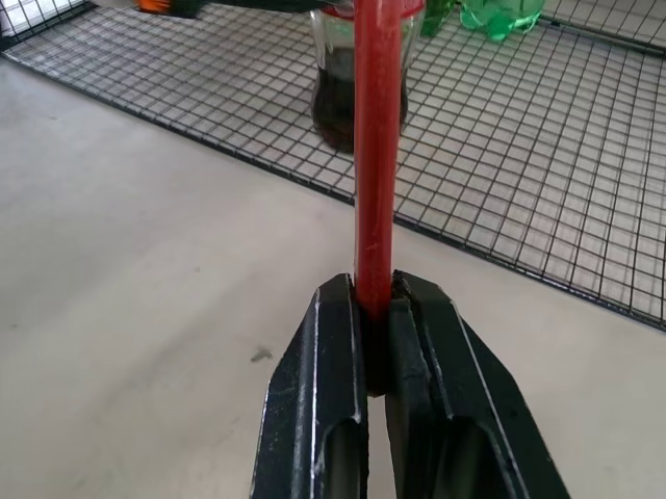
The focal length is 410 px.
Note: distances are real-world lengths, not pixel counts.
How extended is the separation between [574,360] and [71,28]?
405 millimetres

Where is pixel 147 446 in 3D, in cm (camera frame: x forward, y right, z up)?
(14.2, -6.4, -6.9)

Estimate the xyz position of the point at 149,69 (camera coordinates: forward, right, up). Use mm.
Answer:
(294, -130, 129)

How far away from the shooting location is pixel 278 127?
25.9cm

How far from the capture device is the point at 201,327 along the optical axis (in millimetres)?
171

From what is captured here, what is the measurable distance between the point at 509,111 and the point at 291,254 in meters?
0.19

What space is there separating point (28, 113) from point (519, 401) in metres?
0.32

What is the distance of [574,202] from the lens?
22.7 centimetres

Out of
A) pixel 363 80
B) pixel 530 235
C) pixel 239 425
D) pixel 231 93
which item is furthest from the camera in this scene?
pixel 231 93

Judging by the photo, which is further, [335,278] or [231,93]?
[231,93]

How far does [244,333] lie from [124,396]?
50mm

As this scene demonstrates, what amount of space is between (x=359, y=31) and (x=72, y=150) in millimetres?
238

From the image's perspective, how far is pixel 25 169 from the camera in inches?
9.04

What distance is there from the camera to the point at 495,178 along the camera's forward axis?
0.776ft

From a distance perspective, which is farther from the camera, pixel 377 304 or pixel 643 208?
pixel 643 208

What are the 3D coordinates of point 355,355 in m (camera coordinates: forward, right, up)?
(0.066, 0.004, -0.017)

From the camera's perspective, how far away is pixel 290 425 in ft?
0.19

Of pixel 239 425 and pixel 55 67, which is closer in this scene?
pixel 239 425

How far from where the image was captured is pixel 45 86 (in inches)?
10.92

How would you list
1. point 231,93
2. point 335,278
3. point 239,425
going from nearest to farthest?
point 335,278
point 239,425
point 231,93

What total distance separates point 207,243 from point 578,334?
0.568 ft

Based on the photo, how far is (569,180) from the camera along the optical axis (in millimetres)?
238

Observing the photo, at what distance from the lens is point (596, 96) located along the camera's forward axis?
0.29m
